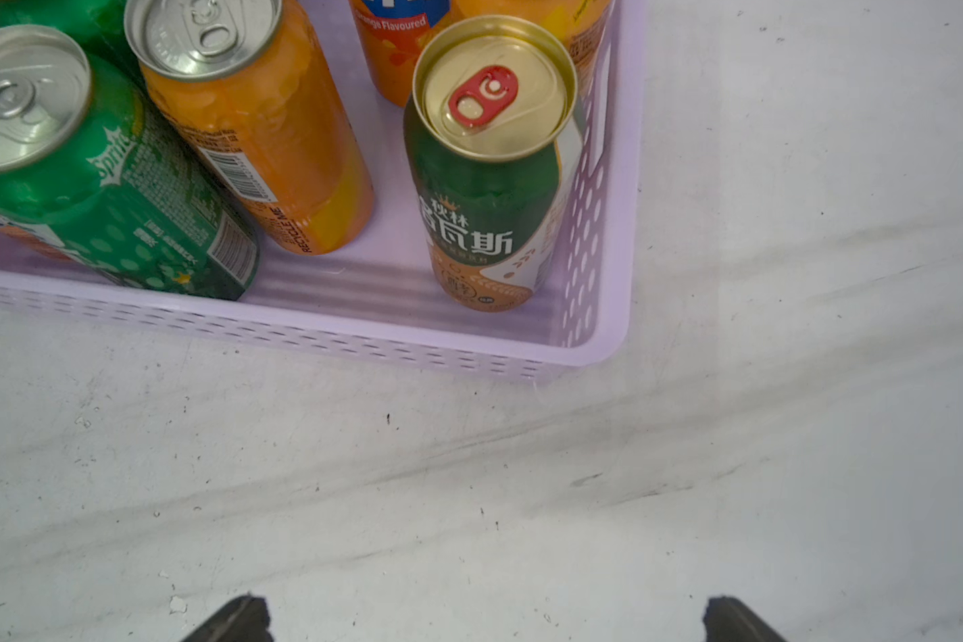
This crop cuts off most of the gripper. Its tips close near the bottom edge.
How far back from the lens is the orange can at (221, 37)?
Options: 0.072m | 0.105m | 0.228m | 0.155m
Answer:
0.155m
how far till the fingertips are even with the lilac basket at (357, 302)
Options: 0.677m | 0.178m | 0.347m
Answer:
0.178m
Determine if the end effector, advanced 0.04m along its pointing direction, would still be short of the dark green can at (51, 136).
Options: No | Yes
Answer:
Yes
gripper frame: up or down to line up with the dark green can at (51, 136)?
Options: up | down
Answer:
up
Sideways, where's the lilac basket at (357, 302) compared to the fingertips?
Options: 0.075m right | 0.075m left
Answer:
0.075m left
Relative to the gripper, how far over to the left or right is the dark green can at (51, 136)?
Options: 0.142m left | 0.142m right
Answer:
0.142m left
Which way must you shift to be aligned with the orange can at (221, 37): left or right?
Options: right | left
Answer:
left
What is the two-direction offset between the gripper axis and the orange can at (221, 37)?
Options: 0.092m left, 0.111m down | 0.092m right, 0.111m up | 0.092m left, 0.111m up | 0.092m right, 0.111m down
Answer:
0.092m left, 0.111m up
